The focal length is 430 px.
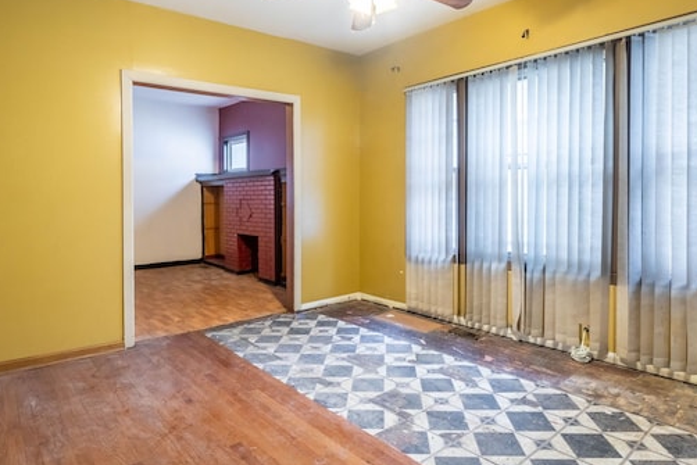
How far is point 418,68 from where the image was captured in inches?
161

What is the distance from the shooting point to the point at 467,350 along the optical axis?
328 cm

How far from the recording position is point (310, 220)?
4.56 m

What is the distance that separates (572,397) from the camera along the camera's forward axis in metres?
2.49

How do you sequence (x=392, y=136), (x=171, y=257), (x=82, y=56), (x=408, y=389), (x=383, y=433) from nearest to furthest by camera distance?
(x=383, y=433) → (x=408, y=389) → (x=82, y=56) → (x=392, y=136) → (x=171, y=257)

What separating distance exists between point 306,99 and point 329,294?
211cm

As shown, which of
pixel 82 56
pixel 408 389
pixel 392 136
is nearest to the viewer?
pixel 408 389

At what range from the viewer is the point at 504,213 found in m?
3.49

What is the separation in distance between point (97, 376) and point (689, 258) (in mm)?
3838

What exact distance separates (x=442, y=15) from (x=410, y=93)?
2.56 feet

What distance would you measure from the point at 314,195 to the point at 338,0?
1928 millimetres

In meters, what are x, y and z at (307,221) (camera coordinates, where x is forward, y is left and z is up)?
(4.54, 0.43, 0.13)

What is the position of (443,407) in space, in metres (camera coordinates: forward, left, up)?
(2.43, -0.53, -0.97)

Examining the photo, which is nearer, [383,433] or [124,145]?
[383,433]

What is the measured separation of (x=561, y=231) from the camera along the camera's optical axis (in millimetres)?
3140

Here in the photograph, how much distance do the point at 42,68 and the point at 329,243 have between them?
2.89 meters

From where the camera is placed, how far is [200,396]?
8.64ft

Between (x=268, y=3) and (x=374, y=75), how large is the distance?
1.52m

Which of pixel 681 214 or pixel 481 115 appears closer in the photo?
pixel 681 214

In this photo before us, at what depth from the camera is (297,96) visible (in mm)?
4331

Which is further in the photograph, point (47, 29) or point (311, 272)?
point (311, 272)

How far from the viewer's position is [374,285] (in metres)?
4.80

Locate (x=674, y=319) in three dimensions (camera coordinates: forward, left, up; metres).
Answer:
(2.62, -2.02, -0.54)
